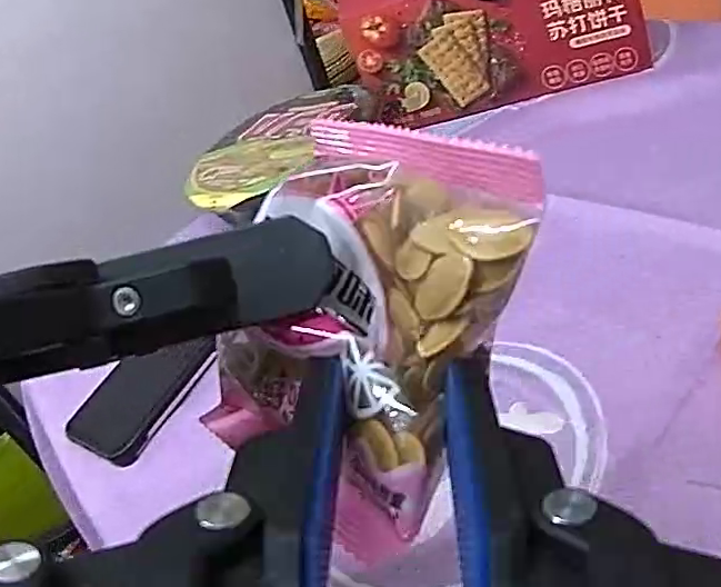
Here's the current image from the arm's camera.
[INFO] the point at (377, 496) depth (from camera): 13cm
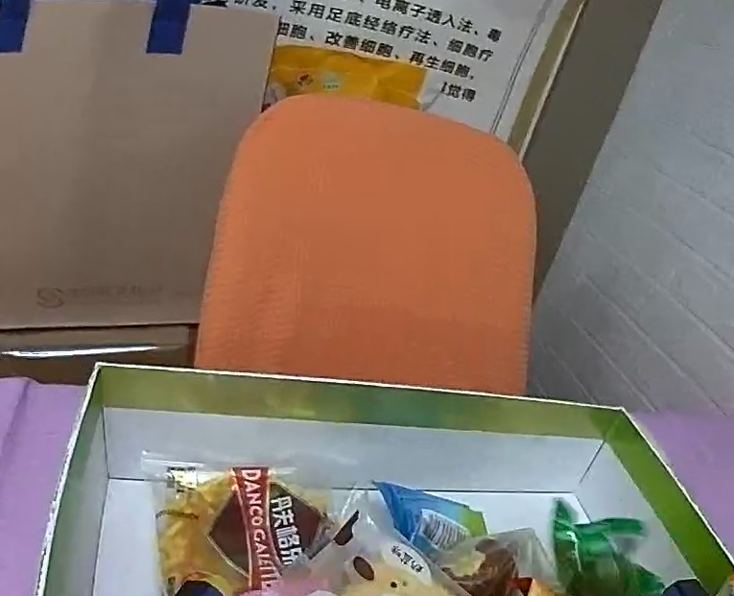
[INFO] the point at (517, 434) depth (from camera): 30cm
